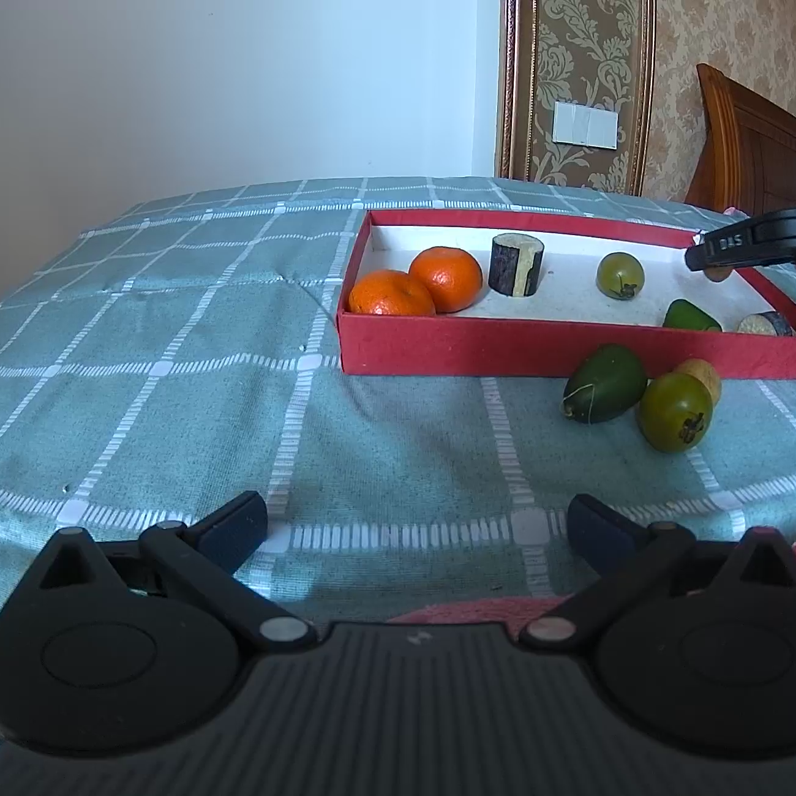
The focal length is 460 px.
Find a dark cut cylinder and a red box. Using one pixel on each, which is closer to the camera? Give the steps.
Dark cut cylinder: pixel (517, 255), depth ≈ 27.0 cm
Red box: pixel (455, 343), depth ≈ 20.7 cm
Comparison: 20.7 < 27.0
Closer to the camera: red box
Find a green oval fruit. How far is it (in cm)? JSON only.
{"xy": [608, 382], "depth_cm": 18.3}
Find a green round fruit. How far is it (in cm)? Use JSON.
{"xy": [676, 405], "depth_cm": 16.5}
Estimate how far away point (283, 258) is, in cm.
34.7
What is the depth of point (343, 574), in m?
0.135
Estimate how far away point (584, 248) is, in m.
0.358
